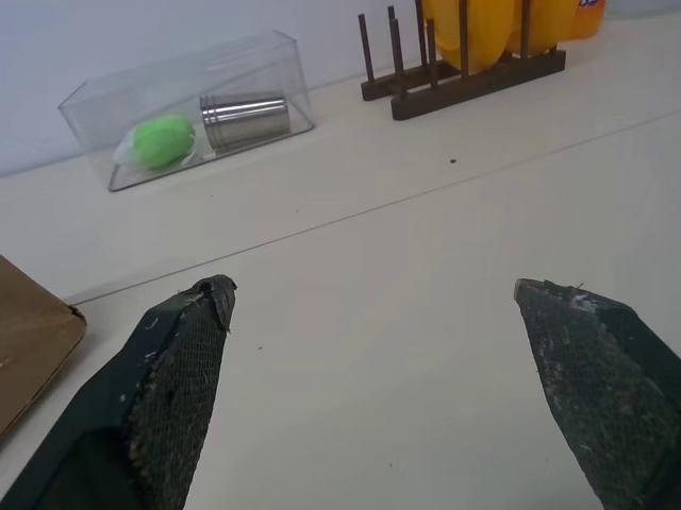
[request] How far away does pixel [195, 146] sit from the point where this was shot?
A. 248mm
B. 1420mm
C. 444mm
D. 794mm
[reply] C
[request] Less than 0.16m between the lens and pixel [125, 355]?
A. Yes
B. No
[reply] A
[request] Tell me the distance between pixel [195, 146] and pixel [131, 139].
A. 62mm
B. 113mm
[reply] A
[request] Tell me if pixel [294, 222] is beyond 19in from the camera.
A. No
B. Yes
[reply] A
